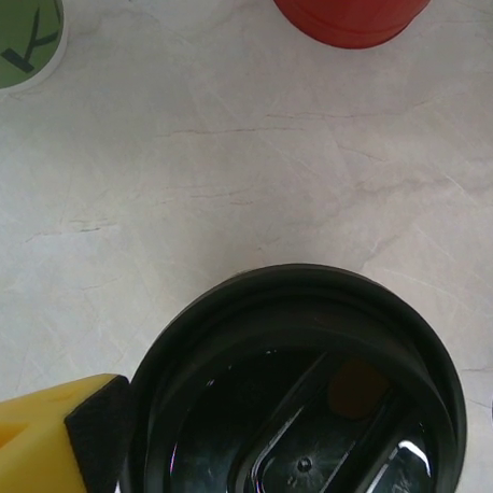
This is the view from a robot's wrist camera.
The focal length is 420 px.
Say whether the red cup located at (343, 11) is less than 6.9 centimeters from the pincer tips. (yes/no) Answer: No
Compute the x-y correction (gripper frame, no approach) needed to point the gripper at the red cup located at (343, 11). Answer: Right by 1.5 centimeters, then up by 8.0 centimeters
